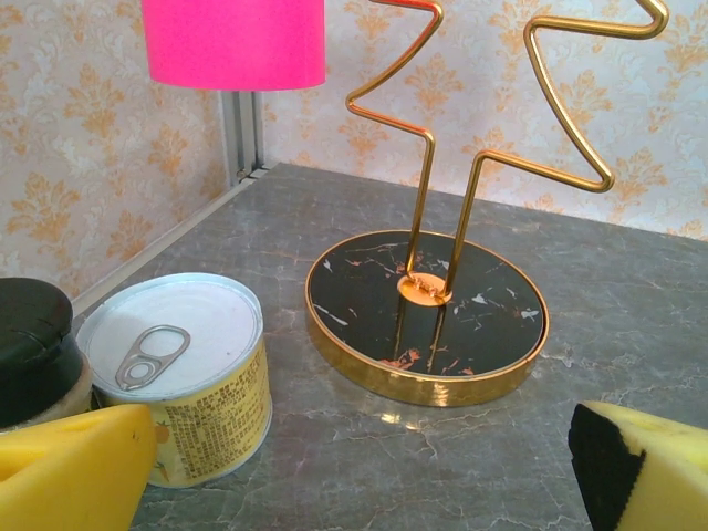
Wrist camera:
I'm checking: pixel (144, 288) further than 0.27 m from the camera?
no
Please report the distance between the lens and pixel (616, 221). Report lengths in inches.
18.1 in
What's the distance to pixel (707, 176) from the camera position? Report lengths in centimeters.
41.4 cm
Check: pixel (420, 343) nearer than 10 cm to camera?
no
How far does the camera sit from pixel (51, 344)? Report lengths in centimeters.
12.5 cm
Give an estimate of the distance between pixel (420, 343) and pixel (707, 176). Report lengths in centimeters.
37.4 cm
